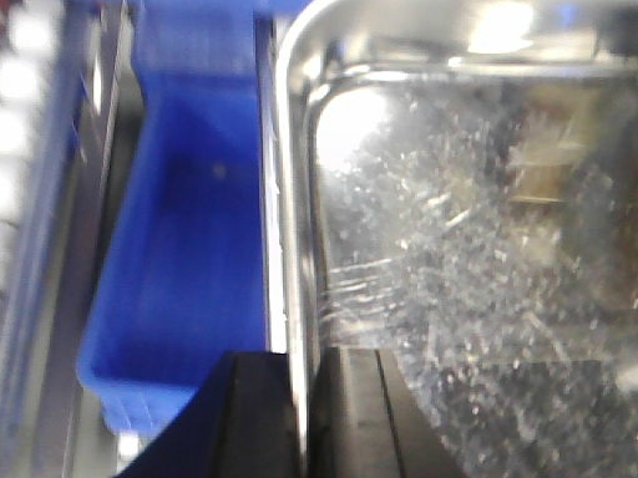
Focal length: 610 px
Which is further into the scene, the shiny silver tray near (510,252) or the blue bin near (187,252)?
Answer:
the blue bin
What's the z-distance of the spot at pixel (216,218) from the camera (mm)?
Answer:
882 millimeters
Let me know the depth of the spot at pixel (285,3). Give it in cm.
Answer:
33.5 centimeters
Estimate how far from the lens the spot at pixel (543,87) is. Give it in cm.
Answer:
22.4 centimeters
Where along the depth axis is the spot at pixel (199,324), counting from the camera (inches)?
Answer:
31.6 inches
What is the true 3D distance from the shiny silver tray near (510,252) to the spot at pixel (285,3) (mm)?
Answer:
206 millimeters
